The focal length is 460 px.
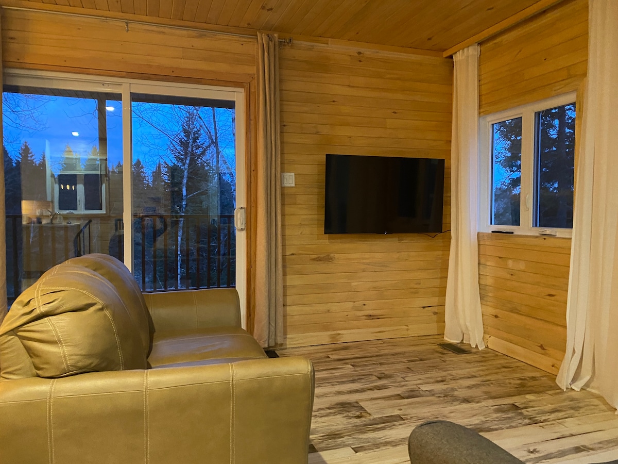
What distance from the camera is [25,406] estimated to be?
129 centimetres

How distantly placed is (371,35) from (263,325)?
8.75 ft

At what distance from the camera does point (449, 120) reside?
4.53 meters

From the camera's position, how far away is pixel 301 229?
411 centimetres

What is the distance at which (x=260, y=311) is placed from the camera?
3877mm

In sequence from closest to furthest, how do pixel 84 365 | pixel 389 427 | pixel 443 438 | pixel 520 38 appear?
1. pixel 443 438
2. pixel 84 365
3. pixel 389 427
4. pixel 520 38

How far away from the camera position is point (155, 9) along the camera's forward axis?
3475 millimetres

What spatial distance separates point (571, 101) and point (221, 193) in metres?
2.80

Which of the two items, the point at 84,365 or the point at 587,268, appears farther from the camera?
the point at 587,268

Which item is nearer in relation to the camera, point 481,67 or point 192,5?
point 192,5

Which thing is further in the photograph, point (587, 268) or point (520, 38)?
point (520, 38)

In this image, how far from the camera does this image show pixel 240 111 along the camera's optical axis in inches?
157

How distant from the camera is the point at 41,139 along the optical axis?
356 centimetres

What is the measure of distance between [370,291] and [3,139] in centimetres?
326

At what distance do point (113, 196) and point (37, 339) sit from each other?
2551mm

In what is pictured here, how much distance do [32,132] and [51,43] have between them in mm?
689

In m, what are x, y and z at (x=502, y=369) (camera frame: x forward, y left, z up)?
(3.52, -1.48, -1.05)

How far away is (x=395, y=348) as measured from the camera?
13.3 ft

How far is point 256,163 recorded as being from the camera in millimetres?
3930

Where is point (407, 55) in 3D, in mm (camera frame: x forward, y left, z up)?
(4363, -934, 1670)

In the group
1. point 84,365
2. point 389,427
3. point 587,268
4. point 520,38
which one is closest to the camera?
point 84,365

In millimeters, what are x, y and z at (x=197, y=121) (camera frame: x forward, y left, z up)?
(3908, 946, 937)

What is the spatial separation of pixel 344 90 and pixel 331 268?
162cm
